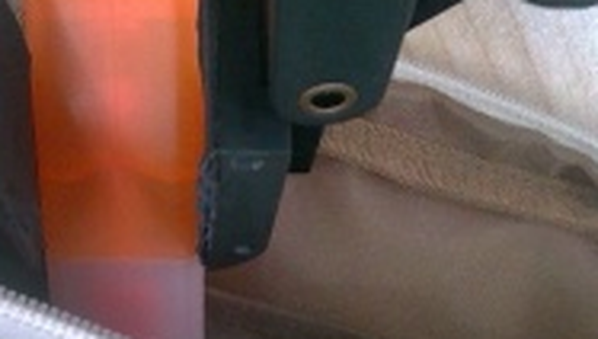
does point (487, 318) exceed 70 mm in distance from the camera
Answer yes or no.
Yes.
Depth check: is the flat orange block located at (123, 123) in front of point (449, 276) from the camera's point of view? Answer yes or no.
Yes.
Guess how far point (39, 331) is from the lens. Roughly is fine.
59 mm.
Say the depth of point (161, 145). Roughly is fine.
85 mm.
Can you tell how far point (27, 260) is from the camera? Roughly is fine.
85 mm.
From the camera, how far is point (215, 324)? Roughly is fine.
130 mm.
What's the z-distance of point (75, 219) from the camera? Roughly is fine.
84 mm.
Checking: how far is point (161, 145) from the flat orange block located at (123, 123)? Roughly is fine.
5 mm.
